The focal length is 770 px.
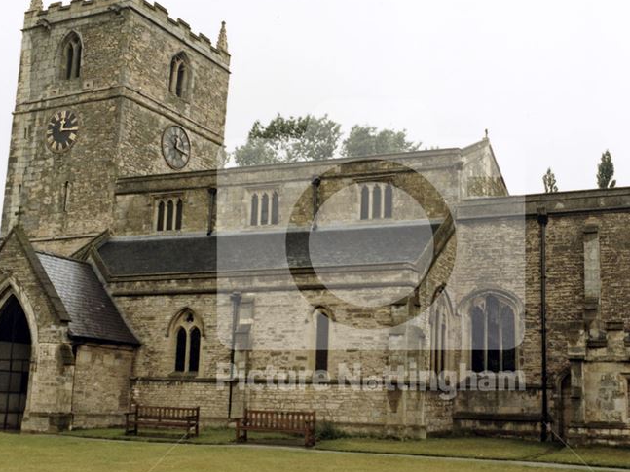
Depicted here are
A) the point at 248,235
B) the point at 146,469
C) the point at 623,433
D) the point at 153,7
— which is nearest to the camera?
the point at 146,469

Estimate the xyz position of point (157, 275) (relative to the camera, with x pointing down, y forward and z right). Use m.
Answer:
(1.52, 29.72, -5.94)

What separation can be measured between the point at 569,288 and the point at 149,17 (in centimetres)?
2463

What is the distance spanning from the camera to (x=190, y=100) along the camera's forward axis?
137 ft

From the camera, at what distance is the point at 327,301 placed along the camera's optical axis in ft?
85.8

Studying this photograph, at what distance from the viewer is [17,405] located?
29076 millimetres

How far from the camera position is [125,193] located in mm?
36683

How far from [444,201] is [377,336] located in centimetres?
751

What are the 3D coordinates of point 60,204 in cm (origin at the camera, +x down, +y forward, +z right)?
(-148, 3805, -1213)

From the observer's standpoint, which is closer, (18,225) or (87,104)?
(18,225)

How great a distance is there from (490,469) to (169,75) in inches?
1161

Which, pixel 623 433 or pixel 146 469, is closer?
pixel 146 469

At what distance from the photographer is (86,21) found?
39.5 metres

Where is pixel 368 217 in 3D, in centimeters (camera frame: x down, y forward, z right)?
(-76, 3180, 222)

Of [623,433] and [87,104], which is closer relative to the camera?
[623,433]

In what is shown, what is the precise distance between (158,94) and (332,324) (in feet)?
62.5

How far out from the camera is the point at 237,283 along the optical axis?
2798 cm

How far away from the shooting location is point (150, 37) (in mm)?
39507

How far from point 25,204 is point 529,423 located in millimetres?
26443

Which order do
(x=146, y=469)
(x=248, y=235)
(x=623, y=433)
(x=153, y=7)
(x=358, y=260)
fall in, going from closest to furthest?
1. (x=146, y=469)
2. (x=623, y=433)
3. (x=358, y=260)
4. (x=248, y=235)
5. (x=153, y=7)

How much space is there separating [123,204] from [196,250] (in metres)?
6.31

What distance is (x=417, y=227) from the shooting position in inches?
1176

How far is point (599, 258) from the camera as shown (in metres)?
27.1
